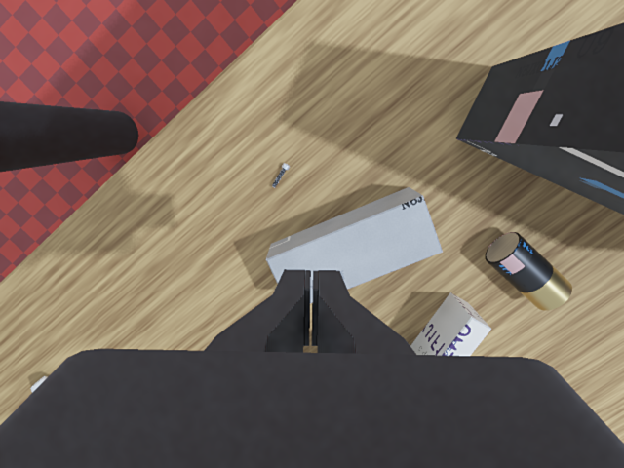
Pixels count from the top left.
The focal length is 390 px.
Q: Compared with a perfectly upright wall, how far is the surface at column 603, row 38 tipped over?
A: ~0°
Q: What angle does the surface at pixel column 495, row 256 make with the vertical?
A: ~1°
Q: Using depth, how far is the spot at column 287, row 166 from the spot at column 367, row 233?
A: ~0.066 meters
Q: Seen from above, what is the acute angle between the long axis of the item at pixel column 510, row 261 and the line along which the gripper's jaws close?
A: ~40°
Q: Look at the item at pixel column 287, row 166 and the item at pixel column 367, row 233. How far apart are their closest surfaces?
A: ~0.033 meters
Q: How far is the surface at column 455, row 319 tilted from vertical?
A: ~0°
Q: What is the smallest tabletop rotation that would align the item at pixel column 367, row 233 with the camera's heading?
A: ~69°
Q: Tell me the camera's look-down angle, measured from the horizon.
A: ~75°
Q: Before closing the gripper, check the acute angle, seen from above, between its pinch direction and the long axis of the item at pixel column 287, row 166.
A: ~59°
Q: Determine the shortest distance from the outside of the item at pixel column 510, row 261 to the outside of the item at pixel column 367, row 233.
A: ~0.039 meters
